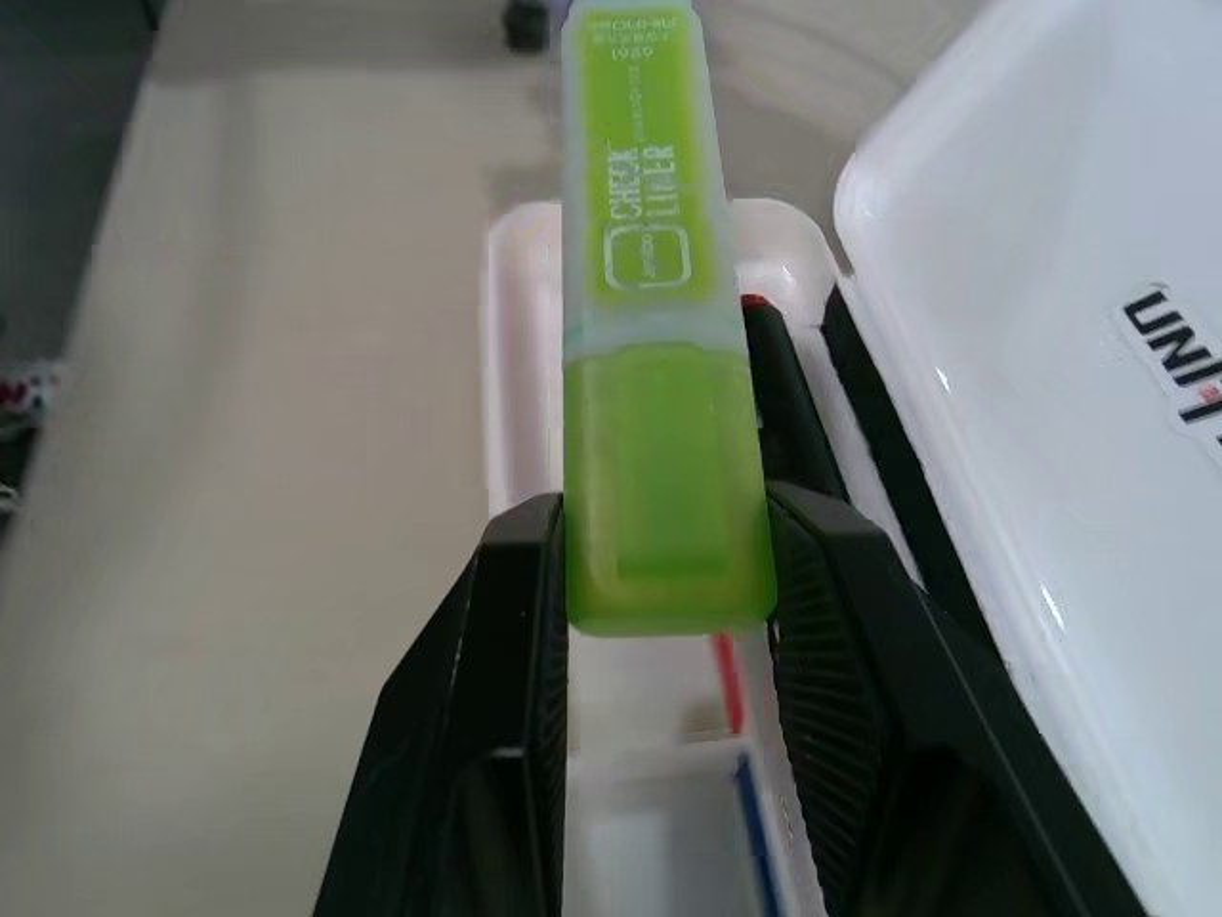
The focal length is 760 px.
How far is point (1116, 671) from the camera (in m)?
0.124
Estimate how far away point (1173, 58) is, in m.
0.134
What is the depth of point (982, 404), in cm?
15.4
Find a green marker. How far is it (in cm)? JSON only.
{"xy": [669, 549], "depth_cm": 9.0}
